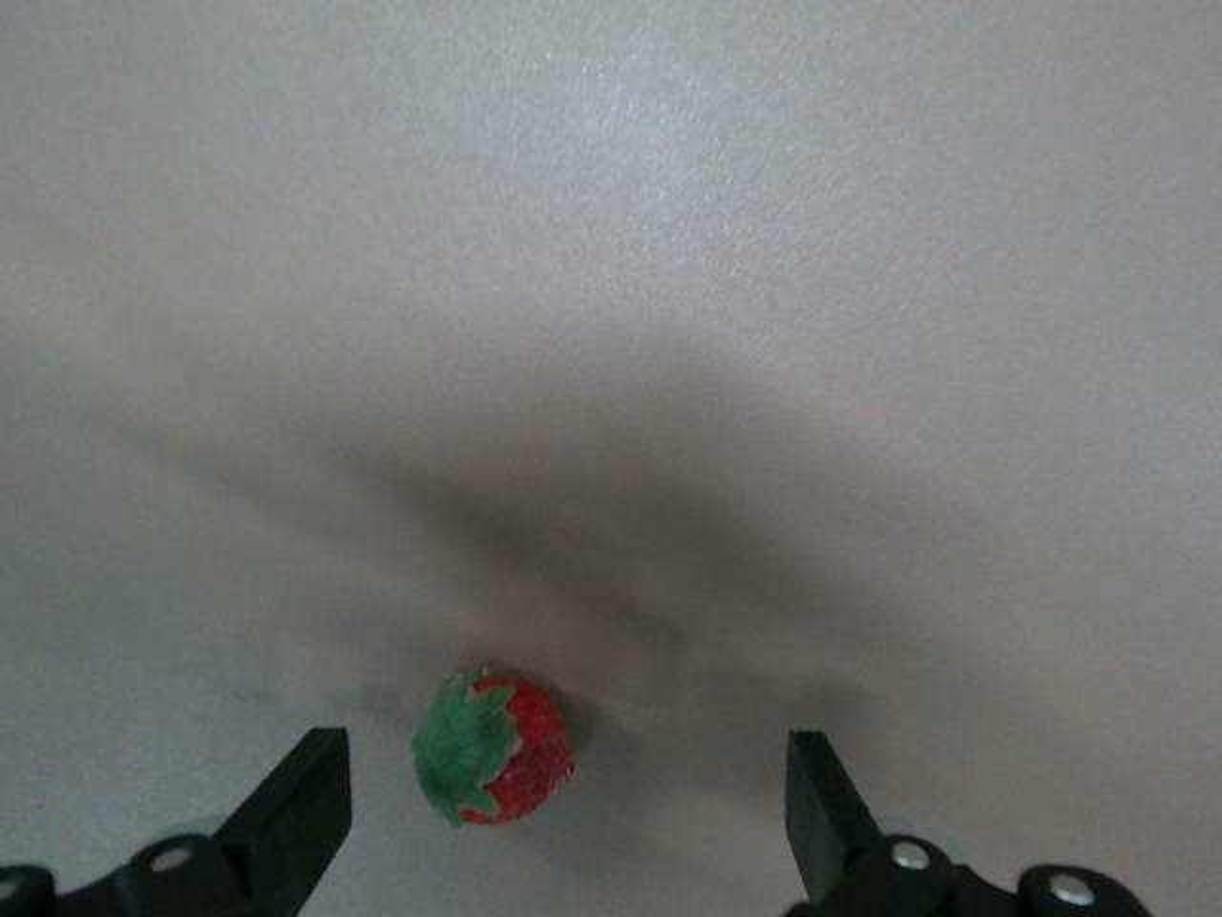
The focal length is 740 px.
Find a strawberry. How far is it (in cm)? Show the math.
Location: (489, 746)
Endpoints: (416, 769), (562, 720)
Apparent size = sqrt((562 - 416)^2 + (769 - 720)^2) = 154 px
Actual size ≈ 3.3 cm
Distance from the camera = focal length * actual size / apparent size = 740 * 3.3 / 154 = 15.9 cm
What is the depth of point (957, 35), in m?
0.14
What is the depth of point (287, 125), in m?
0.14
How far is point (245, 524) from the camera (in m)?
0.16
